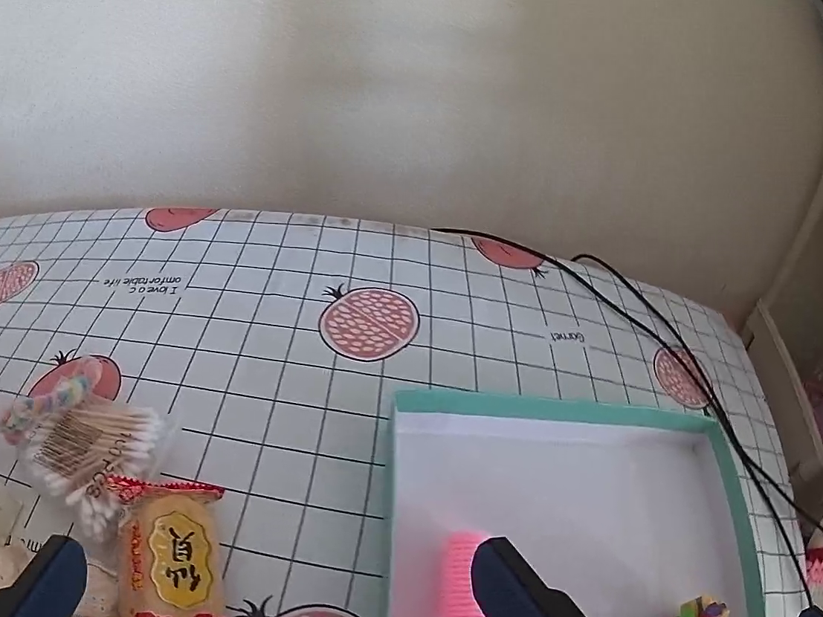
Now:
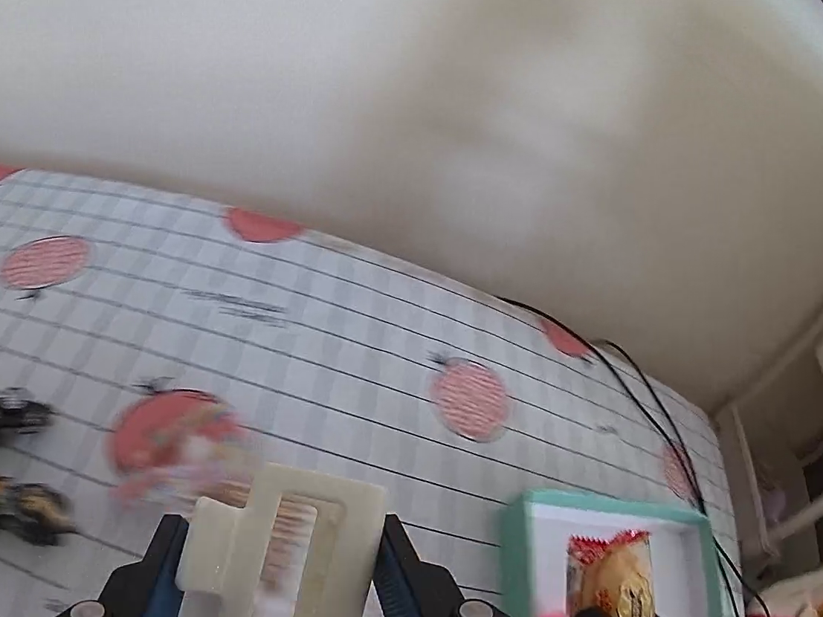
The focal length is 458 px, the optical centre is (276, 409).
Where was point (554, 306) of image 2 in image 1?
[511, 229]
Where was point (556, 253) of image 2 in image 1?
[489, 169]
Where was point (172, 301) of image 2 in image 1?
[89, 292]
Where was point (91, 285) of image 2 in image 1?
[32, 293]
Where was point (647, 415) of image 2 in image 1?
[631, 319]
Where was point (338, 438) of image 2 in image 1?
[206, 374]
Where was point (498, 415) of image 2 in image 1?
[400, 334]
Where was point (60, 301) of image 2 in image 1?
[10, 310]
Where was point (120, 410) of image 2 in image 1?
[36, 380]
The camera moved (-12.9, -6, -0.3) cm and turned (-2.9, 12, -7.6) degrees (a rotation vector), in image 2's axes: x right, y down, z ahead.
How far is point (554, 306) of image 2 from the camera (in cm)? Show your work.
Match in image 1: (511, 229)
Lens distortion: too large to triangulate
Depth ≈ 41.9 cm
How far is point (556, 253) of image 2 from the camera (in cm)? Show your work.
Match in image 1: (489, 169)
Lens distortion: too large to triangulate
Depth ≈ 37.5 cm
